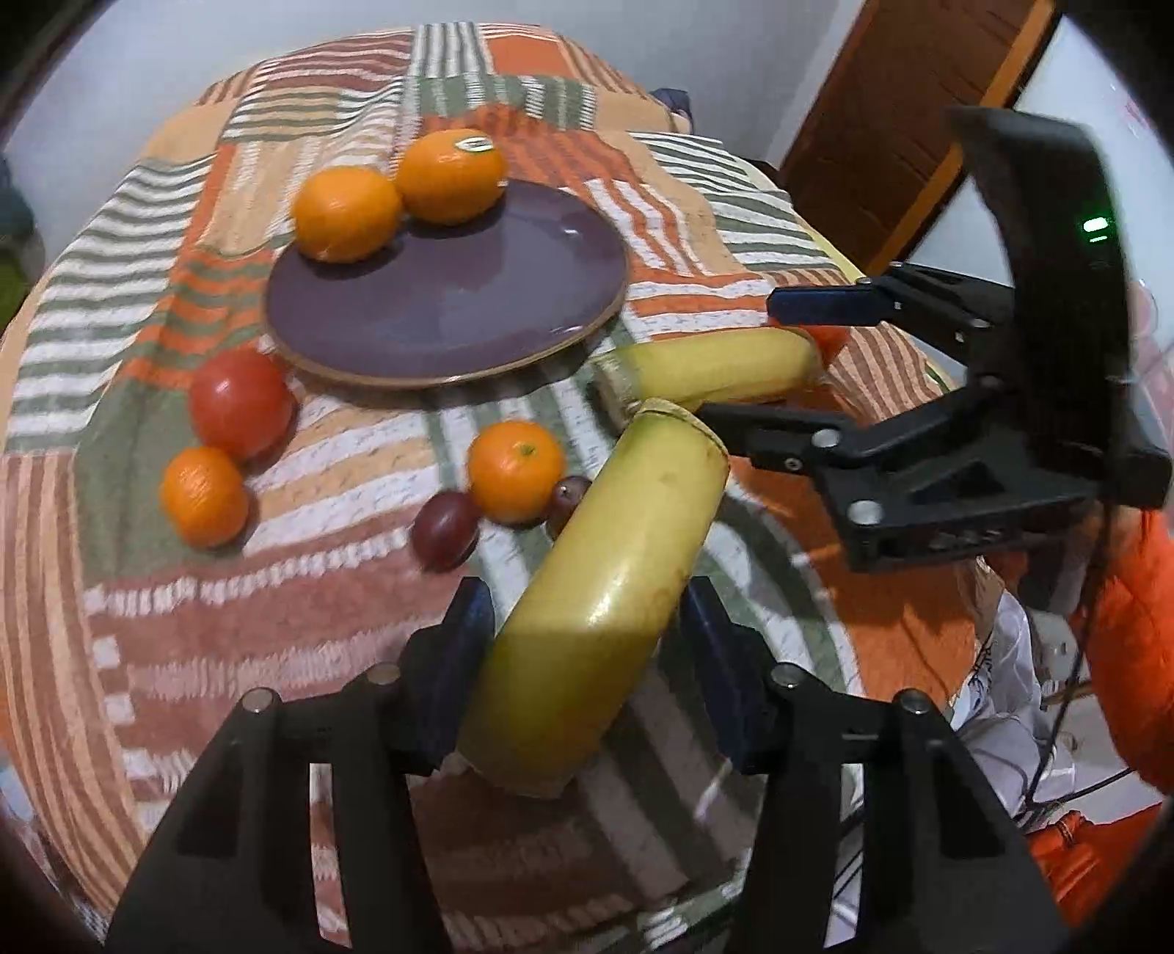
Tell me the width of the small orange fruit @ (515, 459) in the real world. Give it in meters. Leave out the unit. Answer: 0.030
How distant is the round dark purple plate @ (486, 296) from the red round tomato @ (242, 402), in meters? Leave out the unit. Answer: 0.123
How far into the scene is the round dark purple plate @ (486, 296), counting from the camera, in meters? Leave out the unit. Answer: 0.202
